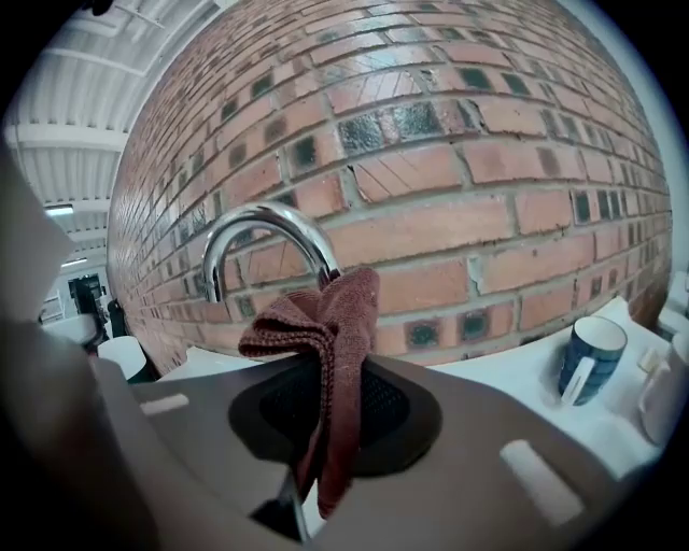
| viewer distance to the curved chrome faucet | 10.9 centimetres |
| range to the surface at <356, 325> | 9.6 centimetres |
